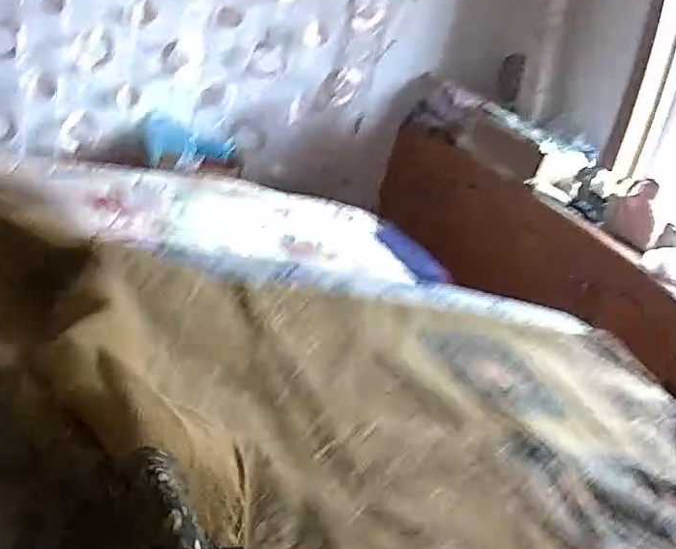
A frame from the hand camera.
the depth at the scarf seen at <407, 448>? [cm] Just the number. 27.5
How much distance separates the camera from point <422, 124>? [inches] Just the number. 91.3
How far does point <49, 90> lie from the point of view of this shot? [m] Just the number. 1.755
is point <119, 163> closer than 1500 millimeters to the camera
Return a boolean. False
